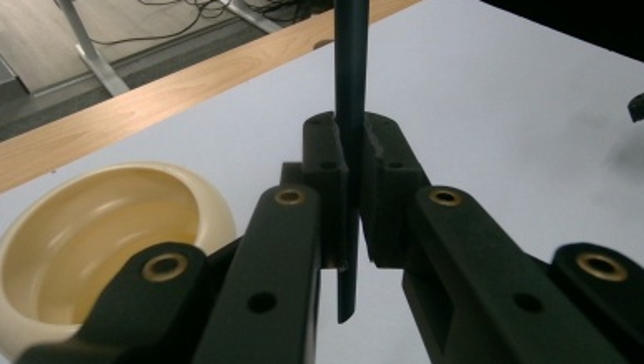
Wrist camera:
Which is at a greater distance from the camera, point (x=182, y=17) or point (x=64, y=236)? point (x=182, y=17)
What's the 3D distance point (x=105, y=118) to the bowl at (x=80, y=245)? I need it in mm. 246
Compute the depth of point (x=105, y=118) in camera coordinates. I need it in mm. 386
